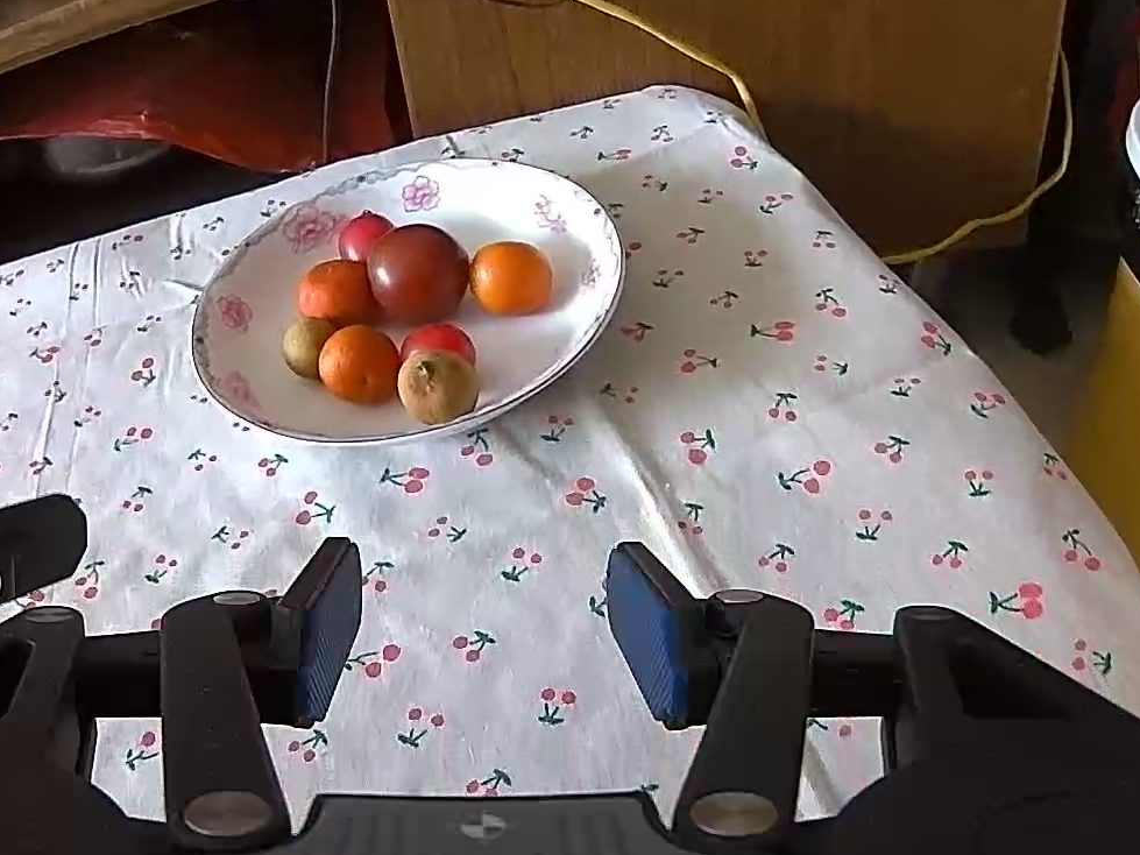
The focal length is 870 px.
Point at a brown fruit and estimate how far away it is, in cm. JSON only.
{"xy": [434, 377], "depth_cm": 28.4}
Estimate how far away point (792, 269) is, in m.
0.343
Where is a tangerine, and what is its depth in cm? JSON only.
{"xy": [356, 362], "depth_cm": 30.8}
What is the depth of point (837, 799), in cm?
18.7
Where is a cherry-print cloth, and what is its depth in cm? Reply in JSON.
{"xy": [771, 415], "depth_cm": 28.9}
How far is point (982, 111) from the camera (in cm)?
46.6
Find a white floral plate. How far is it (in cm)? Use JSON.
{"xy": [473, 199], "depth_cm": 39.1}
